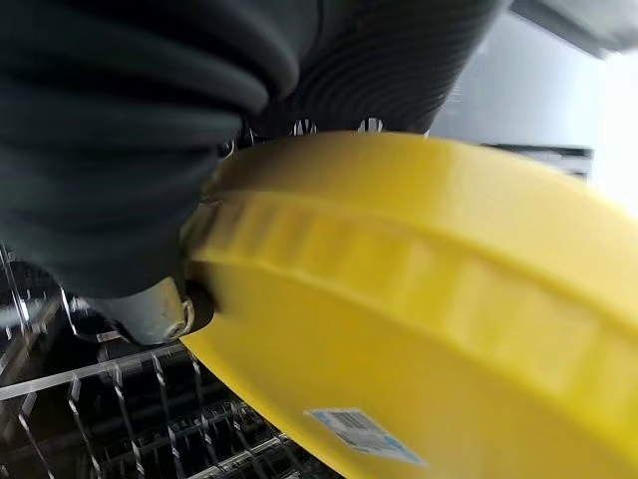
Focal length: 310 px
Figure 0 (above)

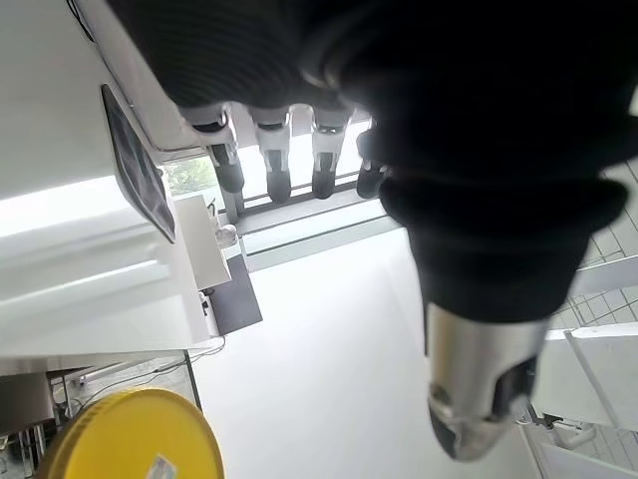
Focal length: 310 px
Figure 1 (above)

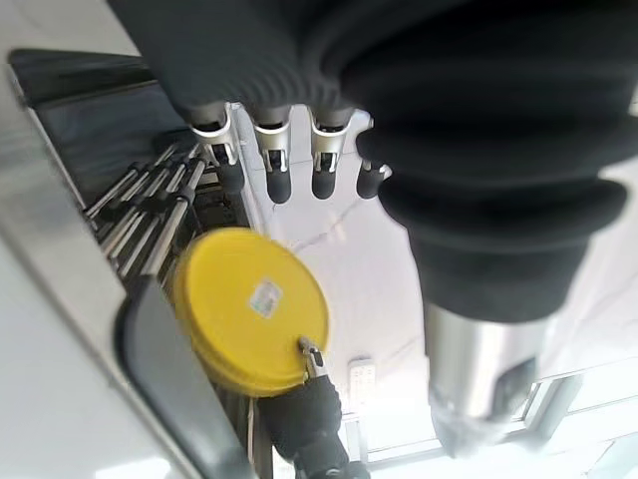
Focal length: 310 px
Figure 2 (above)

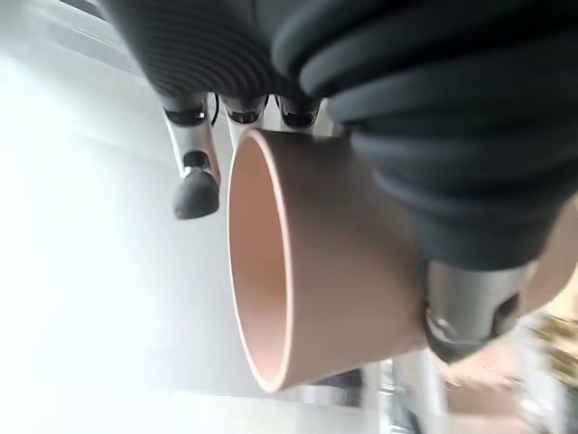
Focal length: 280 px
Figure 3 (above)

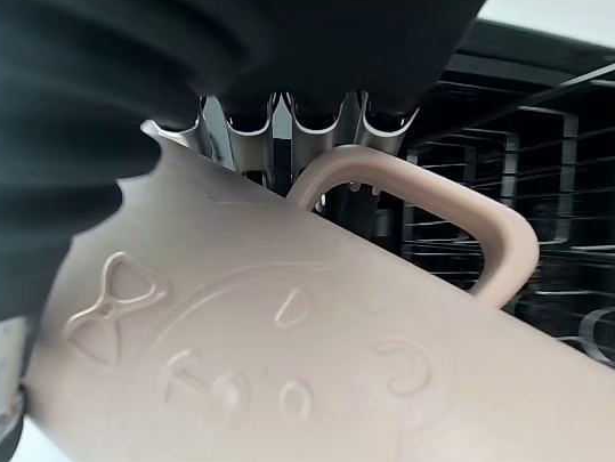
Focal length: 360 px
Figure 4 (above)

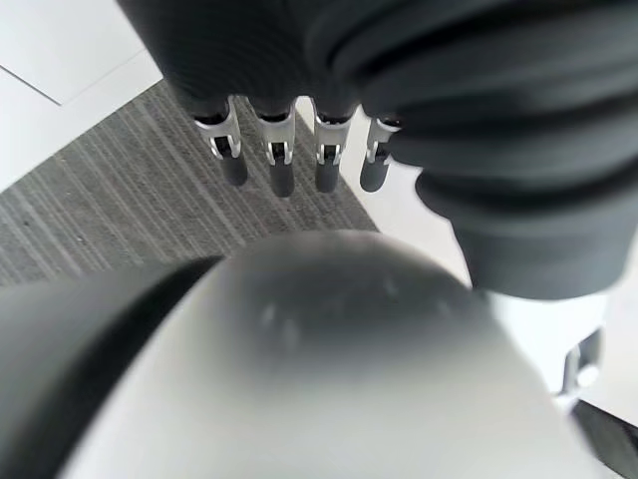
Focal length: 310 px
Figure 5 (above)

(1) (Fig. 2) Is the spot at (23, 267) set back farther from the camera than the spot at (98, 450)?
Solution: No
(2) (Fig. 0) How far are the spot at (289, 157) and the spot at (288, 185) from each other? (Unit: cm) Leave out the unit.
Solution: 1.1
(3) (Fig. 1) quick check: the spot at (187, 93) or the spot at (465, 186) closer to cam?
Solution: spot at (465, 186)
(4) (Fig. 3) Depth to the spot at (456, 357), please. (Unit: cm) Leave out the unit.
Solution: 9.1
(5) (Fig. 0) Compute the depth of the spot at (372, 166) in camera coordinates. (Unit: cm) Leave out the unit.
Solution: 7.2
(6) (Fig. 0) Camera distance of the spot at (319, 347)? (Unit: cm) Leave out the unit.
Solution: 9.4
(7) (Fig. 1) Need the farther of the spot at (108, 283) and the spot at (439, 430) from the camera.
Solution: spot at (108, 283)
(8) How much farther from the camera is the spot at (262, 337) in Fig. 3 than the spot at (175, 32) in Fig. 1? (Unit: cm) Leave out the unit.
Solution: 8.9
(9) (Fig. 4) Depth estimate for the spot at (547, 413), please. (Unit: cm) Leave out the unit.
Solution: 7.6
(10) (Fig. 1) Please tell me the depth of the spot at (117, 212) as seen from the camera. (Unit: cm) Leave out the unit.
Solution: 42.0
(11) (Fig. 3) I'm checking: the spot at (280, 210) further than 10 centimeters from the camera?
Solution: No
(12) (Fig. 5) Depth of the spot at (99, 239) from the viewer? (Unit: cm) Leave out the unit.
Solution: 64.5
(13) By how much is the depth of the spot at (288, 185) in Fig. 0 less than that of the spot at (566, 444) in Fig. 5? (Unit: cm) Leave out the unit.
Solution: 4.4
